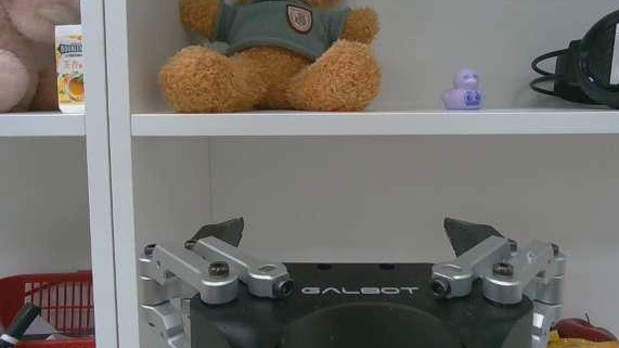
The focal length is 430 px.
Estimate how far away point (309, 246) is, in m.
0.606
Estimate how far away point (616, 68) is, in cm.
40.0
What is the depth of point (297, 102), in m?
0.433
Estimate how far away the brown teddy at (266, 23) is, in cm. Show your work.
Actual size ~ 21.9 cm
Edges: (184, 24), (377, 23)
Apparent size = sqrt((377 - 184)**2 + (24 - 23)**2) = 193 px
Distance = focal length * actual size / apparent size = 430 * 21.9 / 193 = 48.8 cm
